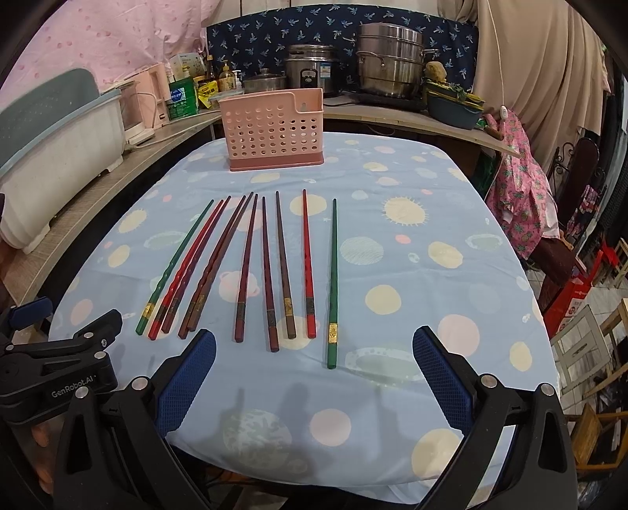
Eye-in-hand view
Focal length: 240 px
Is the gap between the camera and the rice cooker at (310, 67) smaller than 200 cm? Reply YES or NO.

YES

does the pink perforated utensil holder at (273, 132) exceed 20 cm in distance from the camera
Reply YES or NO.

YES

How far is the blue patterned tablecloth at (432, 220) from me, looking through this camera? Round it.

31 cm

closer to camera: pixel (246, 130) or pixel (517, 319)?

pixel (517, 319)

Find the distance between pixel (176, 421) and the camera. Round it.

6 cm

